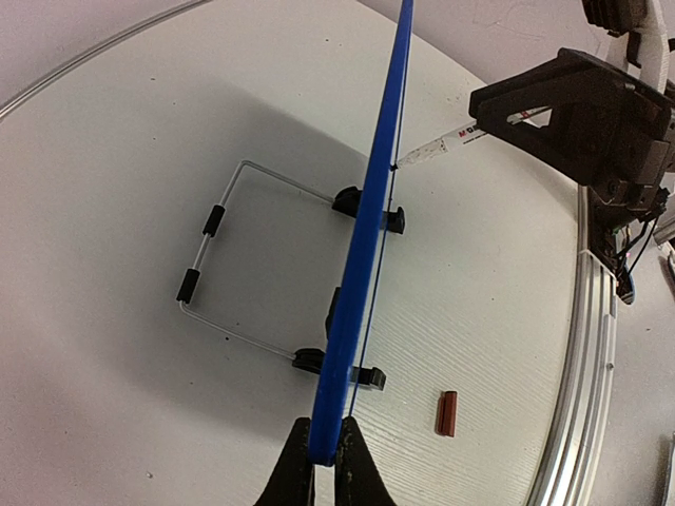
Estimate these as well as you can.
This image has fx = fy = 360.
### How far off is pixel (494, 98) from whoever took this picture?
161 millimetres

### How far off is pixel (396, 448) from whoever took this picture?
263 millimetres

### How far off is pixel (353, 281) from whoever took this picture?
78 millimetres

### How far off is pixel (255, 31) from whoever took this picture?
462 millimetres

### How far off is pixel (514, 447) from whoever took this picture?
293 millimetres

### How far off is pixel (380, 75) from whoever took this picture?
495 millimetres

